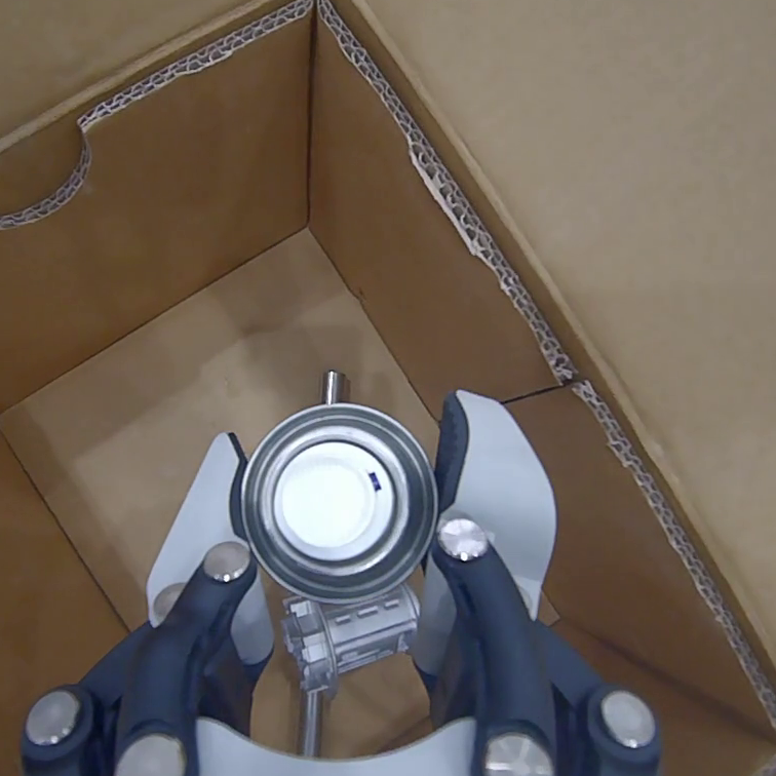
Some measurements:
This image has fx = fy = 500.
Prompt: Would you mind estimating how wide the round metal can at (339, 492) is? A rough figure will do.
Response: About 0.04 m, judging by the image.

